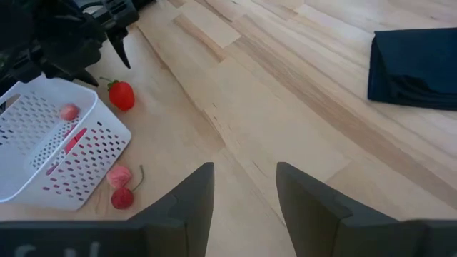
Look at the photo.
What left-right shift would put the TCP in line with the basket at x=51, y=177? Best guess: 21.0 cm left.
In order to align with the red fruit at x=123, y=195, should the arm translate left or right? Left, I think.
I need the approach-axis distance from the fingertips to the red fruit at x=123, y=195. Roughly 13.7 cm ahead of the tips.
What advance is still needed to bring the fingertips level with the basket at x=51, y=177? I'd say 12.9 cm.
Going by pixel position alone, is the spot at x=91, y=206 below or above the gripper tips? The spot at x=91, y=206 appears below the gripper tips in the photo.
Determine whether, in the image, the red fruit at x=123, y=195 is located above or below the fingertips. The red fruit at x=123, y=195 appears below the fingertips in the image.
